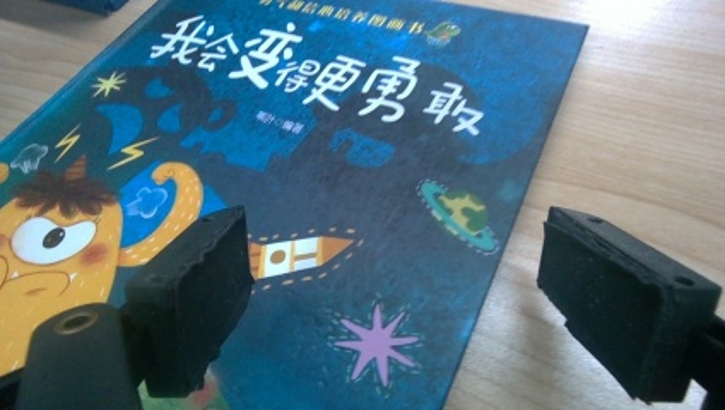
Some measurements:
cover position in the image = 342,154
measured depth of the surface at 79,257 = 5.1 inches
camera distance the surface at 619,48 minus the surface at 214,286 = 3.1 inches
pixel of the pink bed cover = Not in this picture
